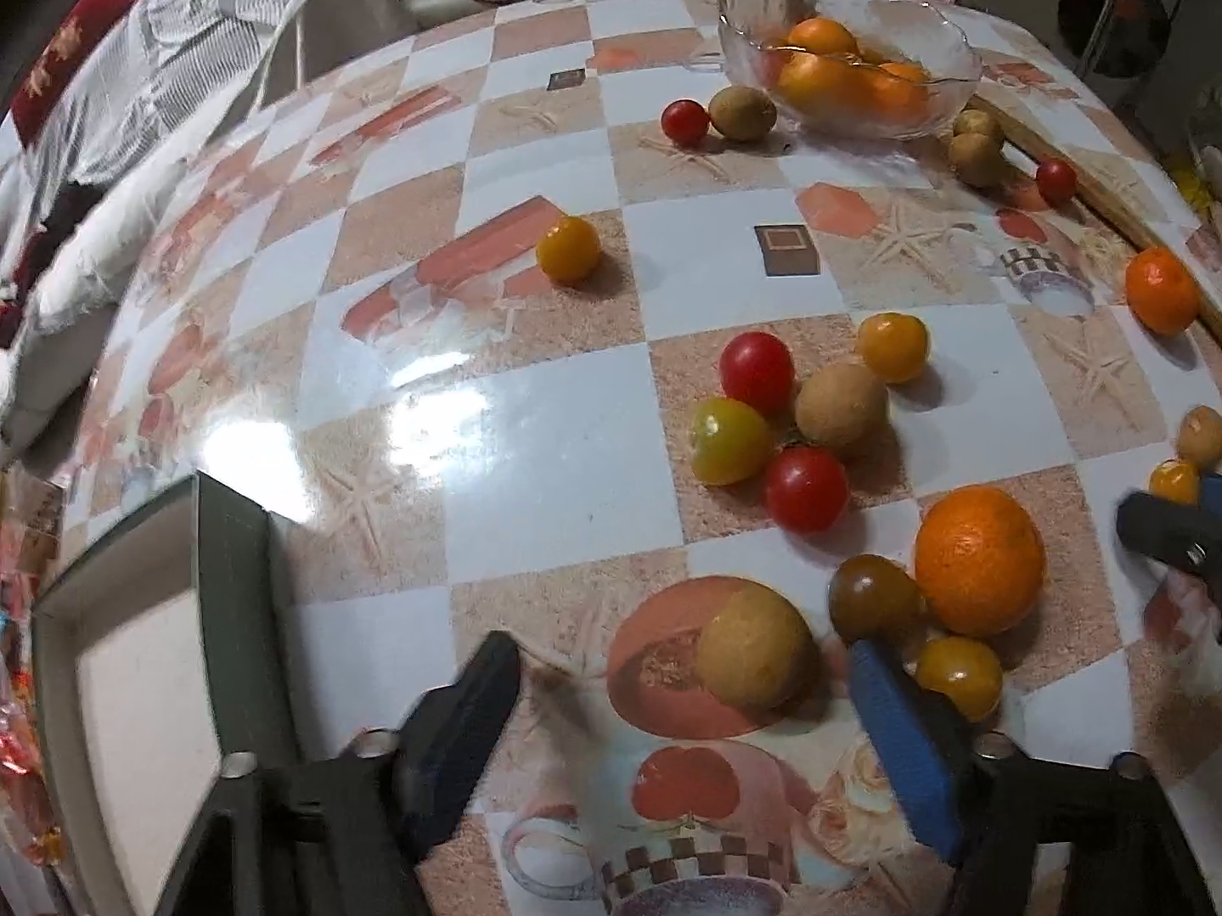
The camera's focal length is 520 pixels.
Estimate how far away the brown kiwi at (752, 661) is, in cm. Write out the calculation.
True size ≈ 2.7 cm
Opposite edges: (719, 700), (798, 610)
Size in pixels = √((798 − 719)² + (700 − 610)²) = 120 px
Depth = focal length × true size / size in pixels = 520 × 2.7 / 120 = 11.7 cm
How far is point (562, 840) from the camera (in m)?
0.11
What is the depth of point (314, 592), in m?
0.14
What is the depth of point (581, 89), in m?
0.21
